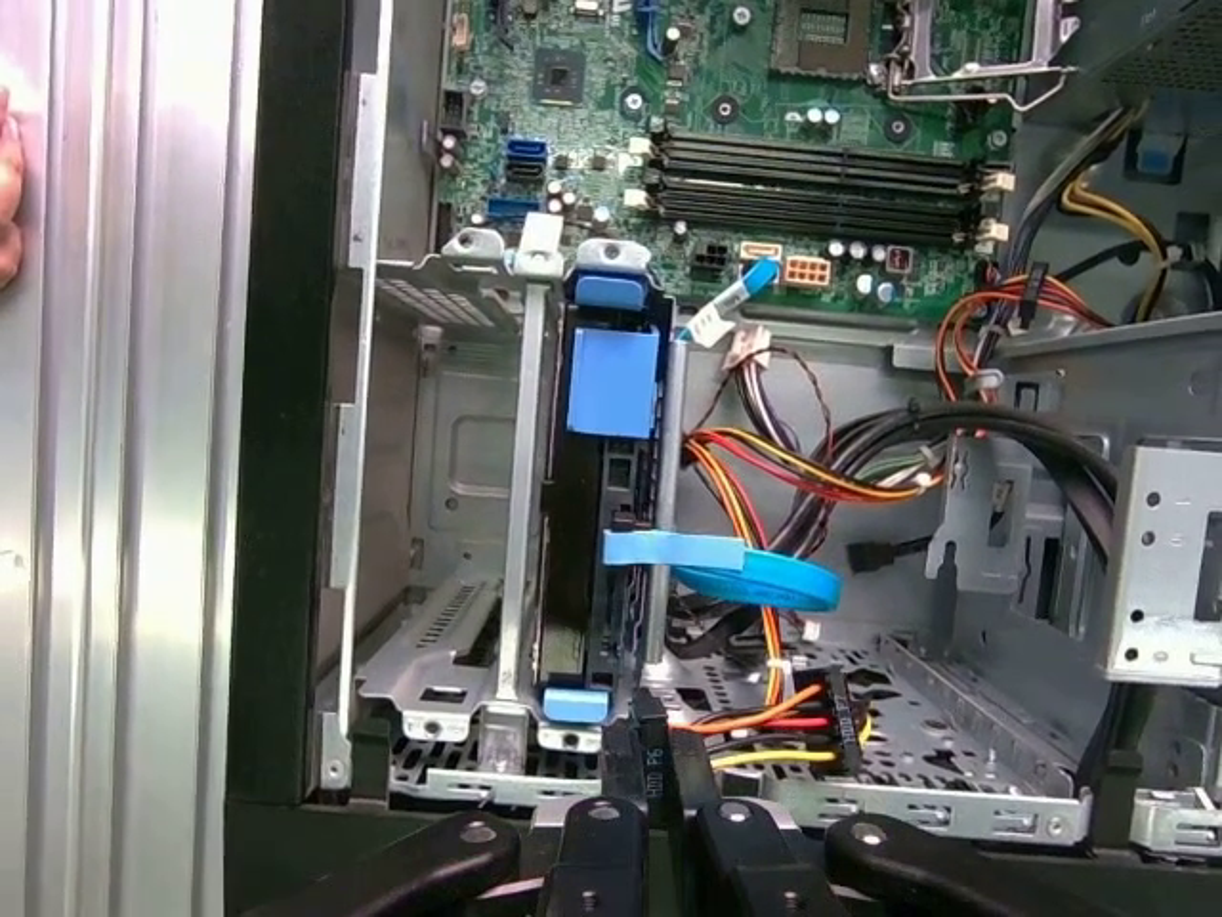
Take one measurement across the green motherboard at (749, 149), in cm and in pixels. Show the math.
True size ≈ 22.3 cm
Edges: (440, 127), (983, 166)
Size in pixels = √((983 - 440)² + (166 - 127)²) = 544 px
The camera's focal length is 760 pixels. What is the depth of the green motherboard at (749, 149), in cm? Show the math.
Distance from the camera = focal length · true size / size in pixels = 760 · 22.3 / 544 = 31.2 cm
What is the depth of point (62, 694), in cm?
34.8
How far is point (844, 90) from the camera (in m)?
0.32
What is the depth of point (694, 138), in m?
0.31
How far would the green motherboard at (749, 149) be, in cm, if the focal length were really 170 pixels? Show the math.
Distance from the camera = focal length · true size / size in pixels = 170 · 22.3 / 544 = 7.0 cm
